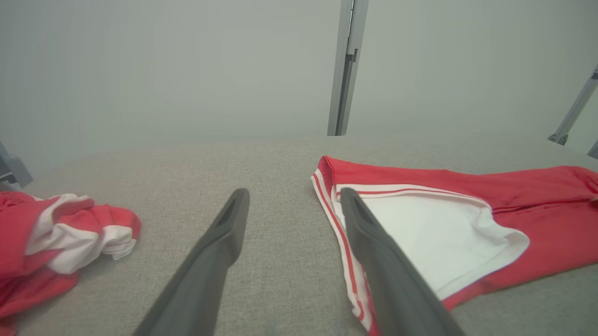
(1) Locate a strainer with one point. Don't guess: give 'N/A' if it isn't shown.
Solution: N/A
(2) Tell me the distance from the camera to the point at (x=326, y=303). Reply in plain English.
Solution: Roughly 17 centimeters from the viewpoint.
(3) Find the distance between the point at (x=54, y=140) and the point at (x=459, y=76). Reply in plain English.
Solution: Estimated: 122 centimeters.
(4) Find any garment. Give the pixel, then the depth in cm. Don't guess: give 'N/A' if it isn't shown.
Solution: (x=444, y=224), 22 centimeters
